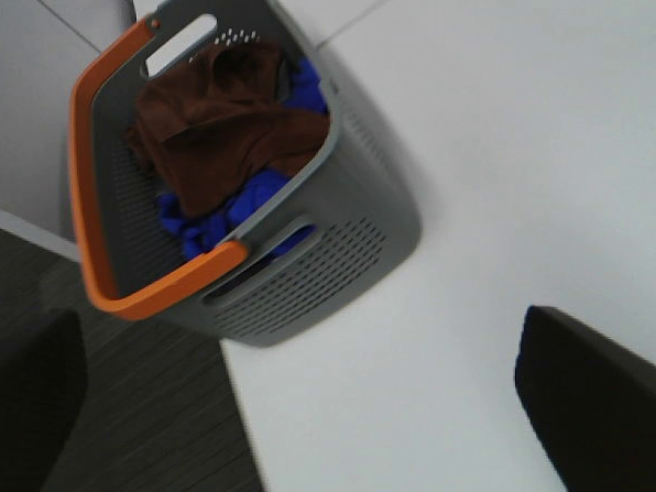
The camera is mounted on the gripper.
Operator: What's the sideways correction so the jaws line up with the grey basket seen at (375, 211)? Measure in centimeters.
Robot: 6.7 centimeters right
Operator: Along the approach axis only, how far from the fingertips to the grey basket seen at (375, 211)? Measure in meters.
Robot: 0.320 meters
